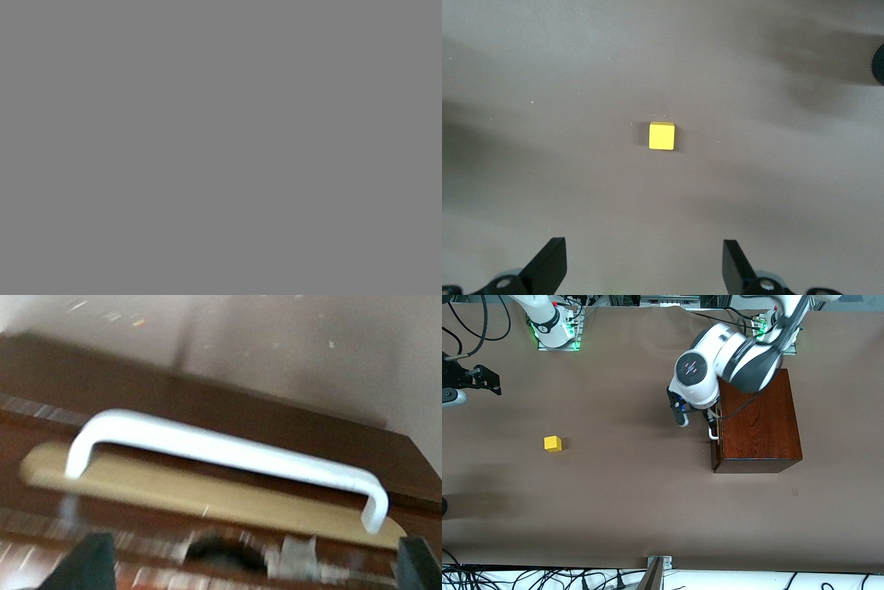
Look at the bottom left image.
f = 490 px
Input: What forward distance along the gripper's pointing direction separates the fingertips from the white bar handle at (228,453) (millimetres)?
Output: 71 mm
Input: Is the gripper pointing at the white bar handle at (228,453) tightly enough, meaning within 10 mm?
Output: nope
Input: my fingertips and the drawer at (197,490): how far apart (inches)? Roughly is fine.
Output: 3 in
